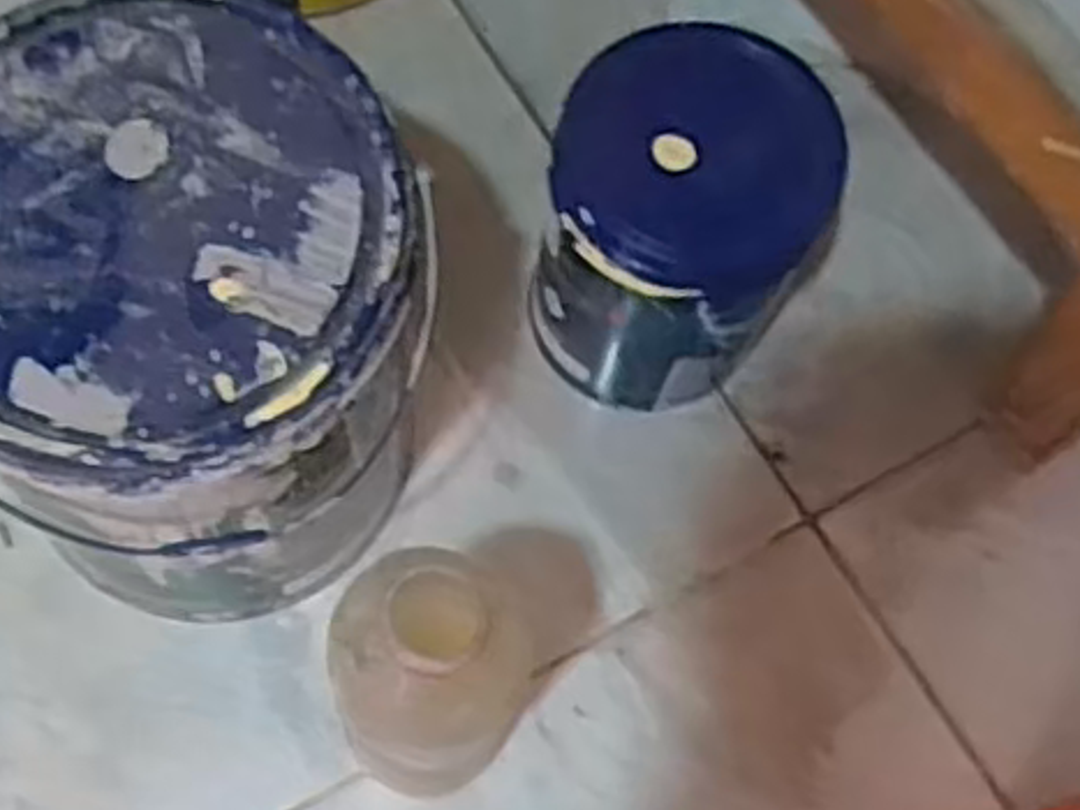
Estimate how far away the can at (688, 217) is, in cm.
59.3
